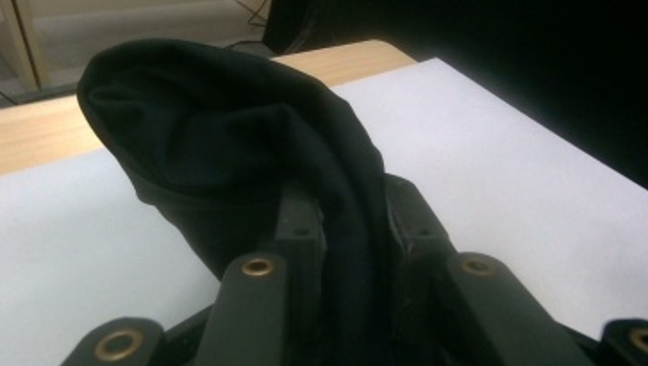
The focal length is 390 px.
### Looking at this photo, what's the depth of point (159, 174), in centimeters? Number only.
11

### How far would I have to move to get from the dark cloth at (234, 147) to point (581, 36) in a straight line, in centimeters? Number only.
98

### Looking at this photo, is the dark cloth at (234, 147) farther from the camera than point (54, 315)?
no

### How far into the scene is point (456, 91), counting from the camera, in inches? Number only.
20

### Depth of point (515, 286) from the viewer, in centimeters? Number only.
7

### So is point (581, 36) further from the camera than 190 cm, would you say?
no

